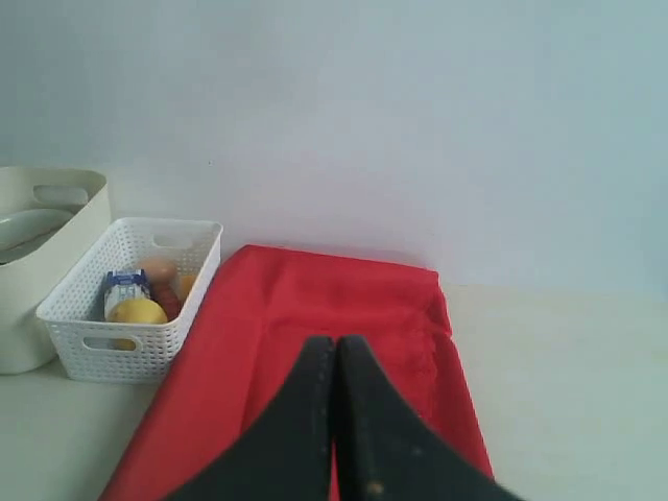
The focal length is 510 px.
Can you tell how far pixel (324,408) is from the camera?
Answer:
0.085 metres.
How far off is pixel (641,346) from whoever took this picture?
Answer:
0.631 metres.
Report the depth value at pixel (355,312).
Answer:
0.646 metres.
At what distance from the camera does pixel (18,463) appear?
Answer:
0.473 metres.
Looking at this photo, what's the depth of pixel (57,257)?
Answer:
0.562 metres.
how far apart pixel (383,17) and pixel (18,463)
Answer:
0.572 metres.
